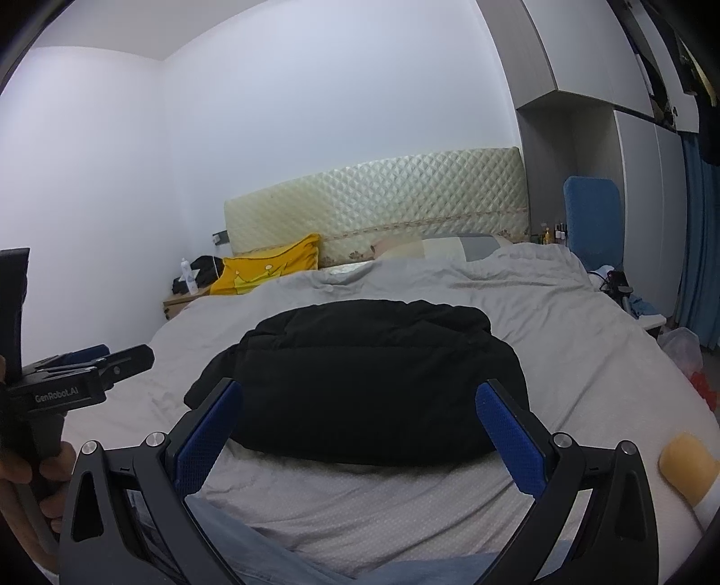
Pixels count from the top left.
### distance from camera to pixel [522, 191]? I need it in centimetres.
114.9

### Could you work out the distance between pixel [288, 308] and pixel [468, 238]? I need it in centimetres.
77.2

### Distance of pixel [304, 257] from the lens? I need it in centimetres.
129.7

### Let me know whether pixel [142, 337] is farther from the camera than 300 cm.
No.

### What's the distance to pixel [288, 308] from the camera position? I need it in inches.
34.7

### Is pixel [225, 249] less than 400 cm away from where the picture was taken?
Yes.

